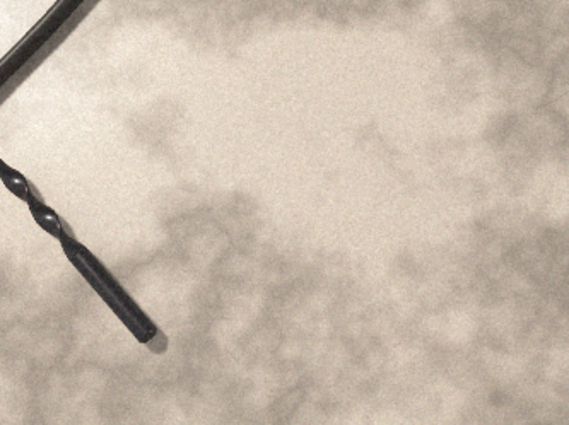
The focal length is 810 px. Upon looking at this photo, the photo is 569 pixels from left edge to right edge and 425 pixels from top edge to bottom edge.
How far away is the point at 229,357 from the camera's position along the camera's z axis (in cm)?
22.5

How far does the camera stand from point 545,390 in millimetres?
212

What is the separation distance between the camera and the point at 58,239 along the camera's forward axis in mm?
240

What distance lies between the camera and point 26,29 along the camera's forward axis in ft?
0.85

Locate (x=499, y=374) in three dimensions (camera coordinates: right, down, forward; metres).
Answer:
(0.056, 0.043, 0.214)

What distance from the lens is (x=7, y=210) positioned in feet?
0.80

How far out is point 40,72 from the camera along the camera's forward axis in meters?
0.26

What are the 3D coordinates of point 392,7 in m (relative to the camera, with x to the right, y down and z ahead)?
(0.032, -0.061, 0.244)

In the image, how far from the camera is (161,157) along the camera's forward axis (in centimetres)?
24.2

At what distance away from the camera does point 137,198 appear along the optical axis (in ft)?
0.79

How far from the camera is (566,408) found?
21.0 centimetres
